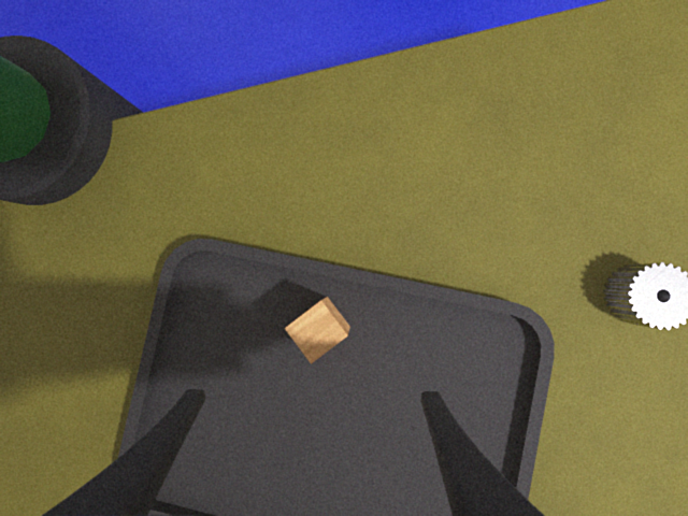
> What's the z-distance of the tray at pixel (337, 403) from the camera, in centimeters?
~18.8 centimeters
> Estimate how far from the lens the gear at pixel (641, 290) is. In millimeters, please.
~168 millimeters
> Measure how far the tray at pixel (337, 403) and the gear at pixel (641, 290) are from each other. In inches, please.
~6.2 inches
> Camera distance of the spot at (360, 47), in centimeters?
~84.1 centimeters
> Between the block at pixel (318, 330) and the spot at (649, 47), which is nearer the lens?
the block at pixel (318, 330)
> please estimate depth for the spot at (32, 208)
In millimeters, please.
~205 millimeters
